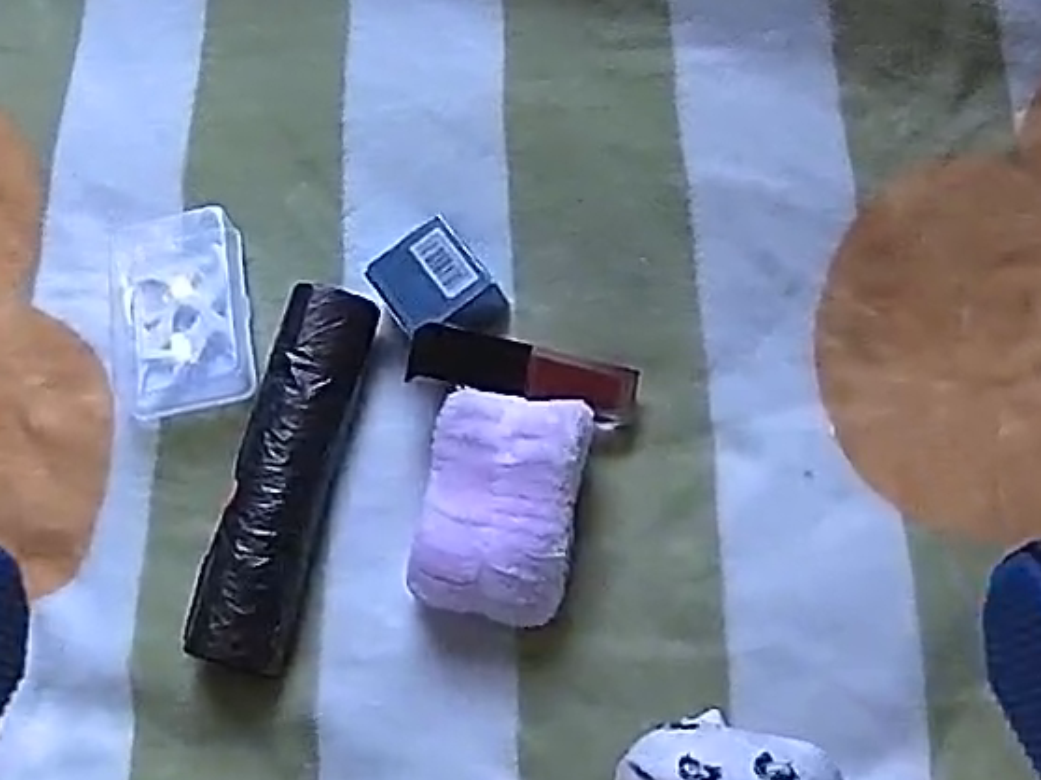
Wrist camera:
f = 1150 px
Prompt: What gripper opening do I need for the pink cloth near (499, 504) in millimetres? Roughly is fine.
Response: 50

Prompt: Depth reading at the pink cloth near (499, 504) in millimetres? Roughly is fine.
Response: 374

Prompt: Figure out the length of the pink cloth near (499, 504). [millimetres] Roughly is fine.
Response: 74

